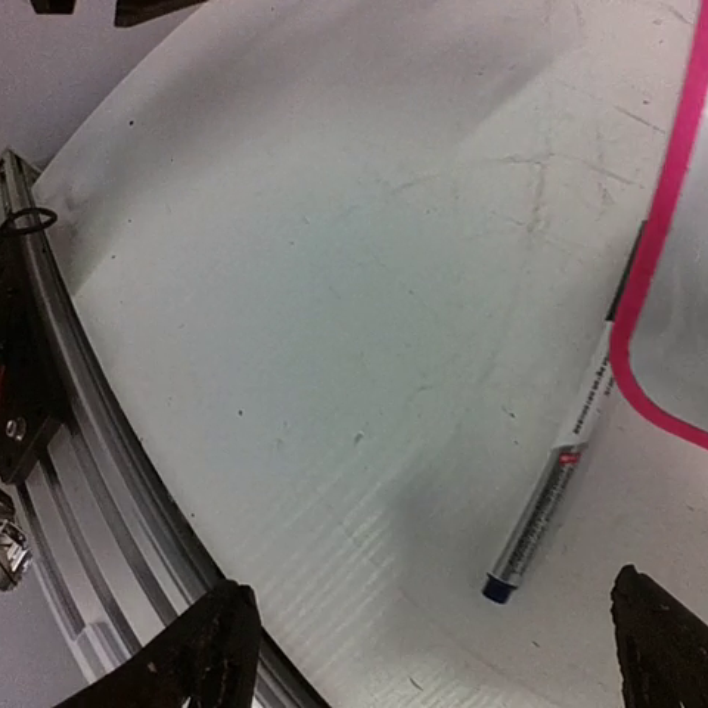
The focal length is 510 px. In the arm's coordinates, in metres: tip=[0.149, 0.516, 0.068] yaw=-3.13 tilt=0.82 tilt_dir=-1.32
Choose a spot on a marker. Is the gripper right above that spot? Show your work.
Marker: at (505, 578)
Where the gripper would land: (490, 574)
Offset right in the picture ≈ 0.005 m
Offset up in the picture ≈ -0.001 m
Picture right, in the arm's axes = (cos(yaw), sin(yaw)) = (cos(-3.13), sin(-3.13)) = (-1.000, -0.012)
Picture up, in the arm's axes = (-sin(yaw), cos(yaw)) = (0.012, -1.000)
Move = offset right * picture right + offset up * picture up = 0.005 * (-1.000, -0.012) + (-0.001) * (0.012, -1.000) = (-0.005, 0.001) m
Goal = tip + move = (0.149, 0.516) + (-0.005, 0.001) = (0.144, 0.517) m
Distance to move = sqrt((-0.005)^2 + 0.001^2) = 0.005 m
Lined up (within 0.02 m)? 0.005 < 0.02, so yes
